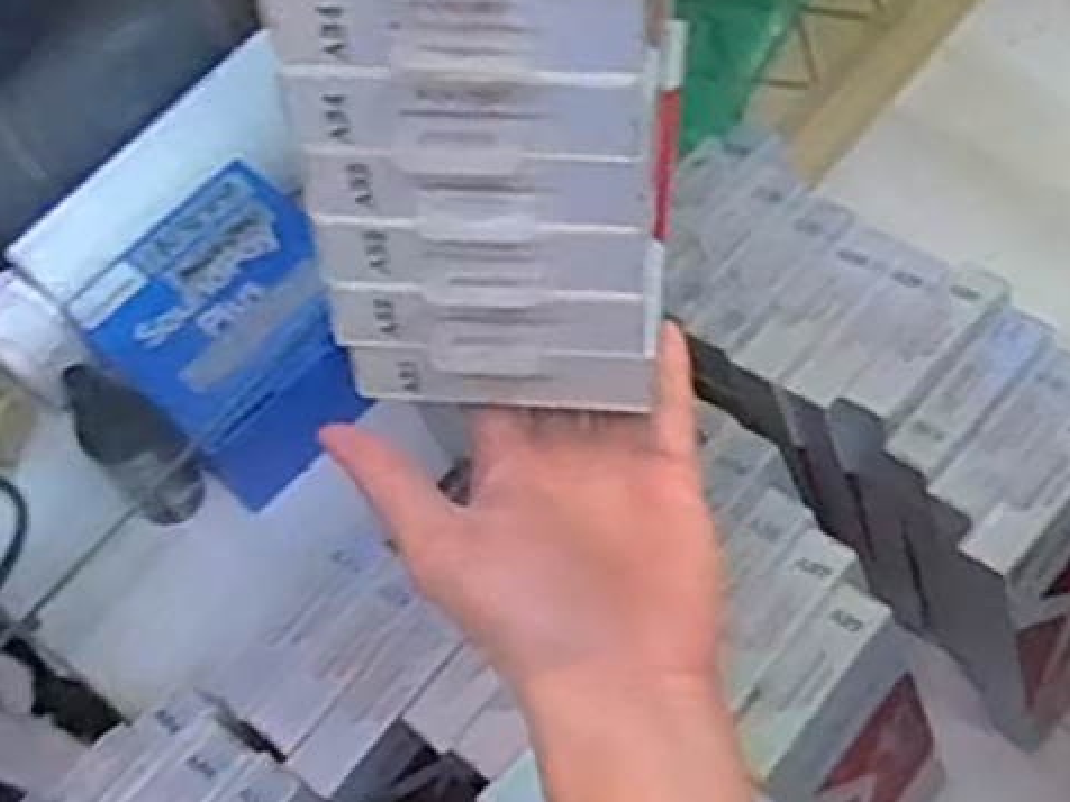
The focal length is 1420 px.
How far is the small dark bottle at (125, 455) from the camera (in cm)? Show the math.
Opposite edges: (65, 369), (194, 515)
Actual size ≈ 10.1 cm
Apparent size = √((194 - 65)² + (515 - 369)²) = 195 px
Distance from the camera = focal length · actual size / apparent size = 1420 · 10.1 / 195 = 73.5 cm
